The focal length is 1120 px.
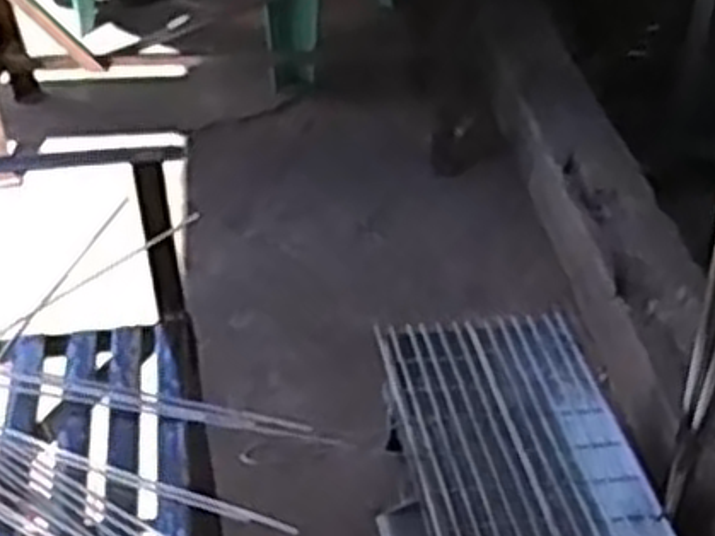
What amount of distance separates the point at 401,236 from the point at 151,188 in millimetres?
991

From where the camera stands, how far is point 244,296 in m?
1.657

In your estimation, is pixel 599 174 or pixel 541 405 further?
pixel 599 174

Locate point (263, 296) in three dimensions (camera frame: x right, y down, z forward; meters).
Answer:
(-0.138, 0.042, 1.666)

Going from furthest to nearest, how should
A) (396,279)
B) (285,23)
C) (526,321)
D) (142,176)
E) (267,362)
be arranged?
(285,23) → (396,279) → (267,362) → (526,321) → (142,176)

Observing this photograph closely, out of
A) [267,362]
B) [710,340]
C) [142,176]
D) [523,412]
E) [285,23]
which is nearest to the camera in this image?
[142,176]

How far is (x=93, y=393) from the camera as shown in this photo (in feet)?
2.781

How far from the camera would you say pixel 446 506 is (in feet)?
3.646

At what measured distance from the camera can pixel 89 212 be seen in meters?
1.906

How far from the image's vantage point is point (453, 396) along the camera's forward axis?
4.079 feet

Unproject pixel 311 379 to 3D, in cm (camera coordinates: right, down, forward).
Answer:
(-6.2, 15.2, 151.2)

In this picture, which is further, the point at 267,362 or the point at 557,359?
the point at 267,362

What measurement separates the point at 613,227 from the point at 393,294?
34.5cm

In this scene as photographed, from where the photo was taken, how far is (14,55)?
2.111 metres

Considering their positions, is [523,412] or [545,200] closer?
[523,412]

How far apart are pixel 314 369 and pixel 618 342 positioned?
0.411 m

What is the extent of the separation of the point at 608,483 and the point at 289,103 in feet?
4.176

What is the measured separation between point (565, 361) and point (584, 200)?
0.492 metres

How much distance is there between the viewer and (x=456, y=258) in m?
1.773

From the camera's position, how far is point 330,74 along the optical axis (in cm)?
215.1

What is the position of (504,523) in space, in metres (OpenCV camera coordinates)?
(0.147, 0.254, 1.099)

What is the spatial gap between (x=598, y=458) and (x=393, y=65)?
1.117m

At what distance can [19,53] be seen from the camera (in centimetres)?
207.7
